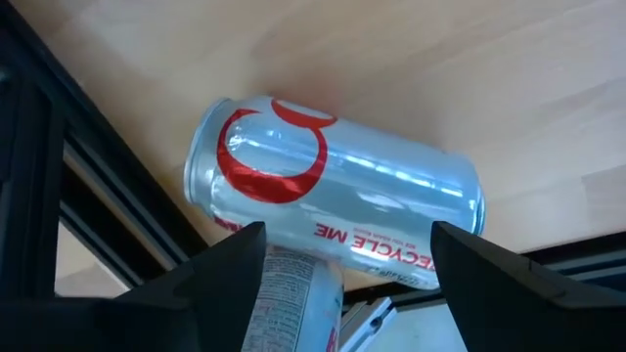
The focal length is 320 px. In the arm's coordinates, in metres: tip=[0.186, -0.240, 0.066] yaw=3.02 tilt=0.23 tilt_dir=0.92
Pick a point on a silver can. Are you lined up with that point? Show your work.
Silver can: pixel (333, 197)
Spot straight below the gripper: (347, 194)
Error right in the picture ≈ -0.006 m
Error up in the picture ≈ -0.002 m
Picture right, in the arm's axes = (cos(yaw), sin(yaw)) = (cos(3.02), sin(3.02)) = (-0.993, 0.121)
Picture up, in the arm's axes = (-sin(yaw), cos(yaw)) = (-0.121, -0.993)
Move = error right · picture right + error up · picture up = -0.006 · (-0.993, 0.121) + (-0.002) · (-0.121, -0.993) = (0.006, 0.001) m
Goal = tip + move = (0.186, -0.240) + (0.006, 0.001) = (0.192, -0.239) m
Distance to move = √(0.006² + 0.001²) = 0.006 m
Lined up (within 0.02 m)? 0.006 < 0.02, so yes
